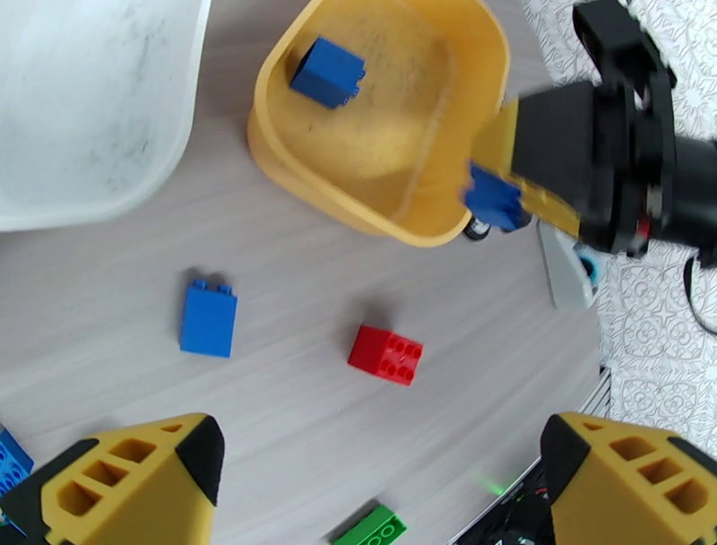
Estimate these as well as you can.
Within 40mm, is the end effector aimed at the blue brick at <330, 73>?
no
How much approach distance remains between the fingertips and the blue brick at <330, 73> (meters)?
0.199
